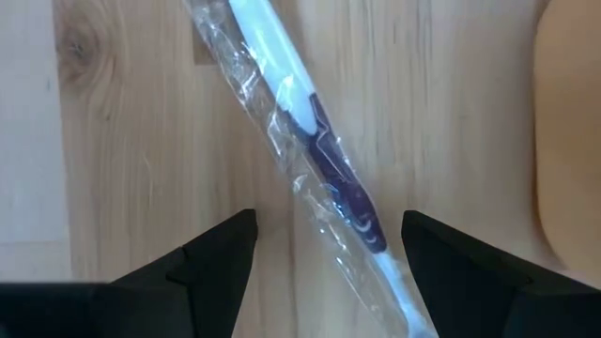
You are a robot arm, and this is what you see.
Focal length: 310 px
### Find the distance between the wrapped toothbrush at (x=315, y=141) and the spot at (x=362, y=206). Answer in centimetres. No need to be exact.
3

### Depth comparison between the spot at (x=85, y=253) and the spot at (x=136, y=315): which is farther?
spot at (x=85, y=253)

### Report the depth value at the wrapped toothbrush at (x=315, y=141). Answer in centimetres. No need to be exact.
10

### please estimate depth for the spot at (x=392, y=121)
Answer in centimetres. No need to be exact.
11

